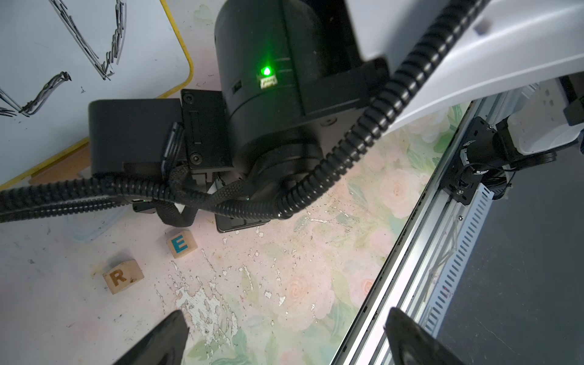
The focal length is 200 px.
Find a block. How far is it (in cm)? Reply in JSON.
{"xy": [122, 276], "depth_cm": 27.7}
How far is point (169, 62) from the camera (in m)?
0.28
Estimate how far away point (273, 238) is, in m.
0.35
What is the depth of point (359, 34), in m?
0.08
